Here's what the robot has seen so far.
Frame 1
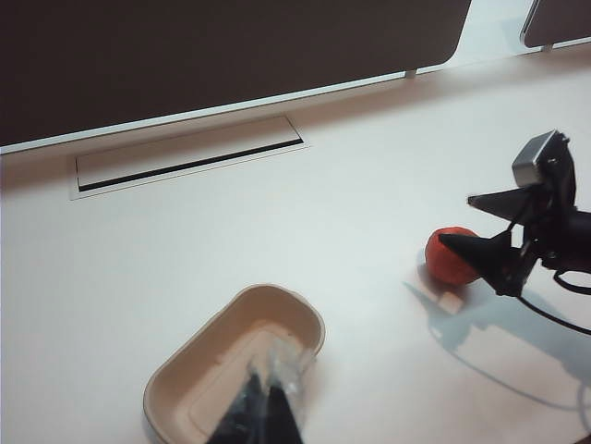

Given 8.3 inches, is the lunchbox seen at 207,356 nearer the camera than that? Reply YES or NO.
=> NO
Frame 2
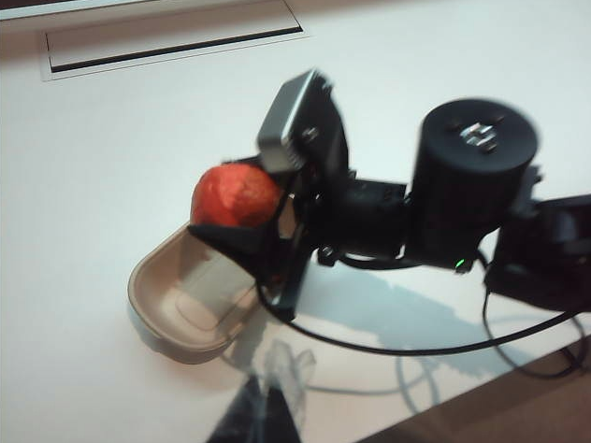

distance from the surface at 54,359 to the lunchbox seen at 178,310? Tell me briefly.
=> Just about 4.5 inches.
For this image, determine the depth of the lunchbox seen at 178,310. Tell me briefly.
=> Close to 16.5 inches.
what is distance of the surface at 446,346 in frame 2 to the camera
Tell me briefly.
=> Close to 16.6 inches.
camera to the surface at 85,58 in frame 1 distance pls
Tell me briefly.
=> 24.5 inches or so.
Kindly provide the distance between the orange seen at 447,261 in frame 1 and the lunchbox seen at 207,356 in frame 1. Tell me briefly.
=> Roughly 11.8 inches in a straight line.
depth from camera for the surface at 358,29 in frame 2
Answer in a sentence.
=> It's about 27.5 inches away.
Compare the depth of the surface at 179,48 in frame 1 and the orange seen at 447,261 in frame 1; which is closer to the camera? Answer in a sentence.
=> I'd say the orange seen at 447,261 in frame 1.
